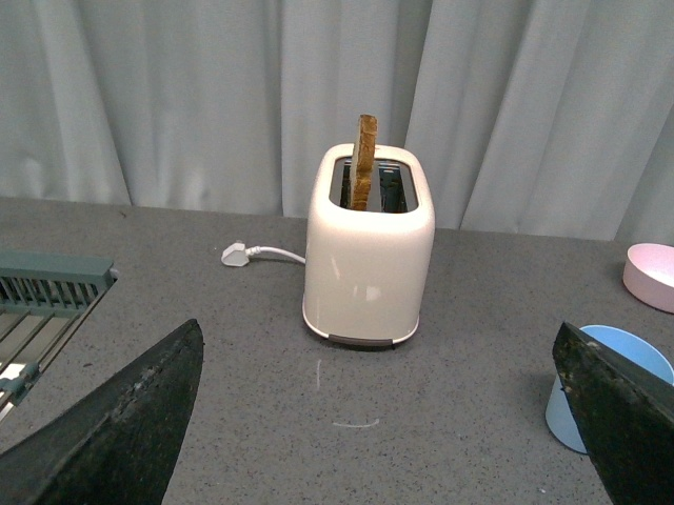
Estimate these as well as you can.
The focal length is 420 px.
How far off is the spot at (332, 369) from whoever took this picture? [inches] That's 17.7 in.
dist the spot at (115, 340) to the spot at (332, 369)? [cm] 24.8 cm
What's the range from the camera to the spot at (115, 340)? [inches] I'd say 18.6 in.
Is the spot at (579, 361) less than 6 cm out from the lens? Nope
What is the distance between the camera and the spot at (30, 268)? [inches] Its depth is about 22.2 in.
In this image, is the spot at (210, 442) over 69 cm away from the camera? Nope
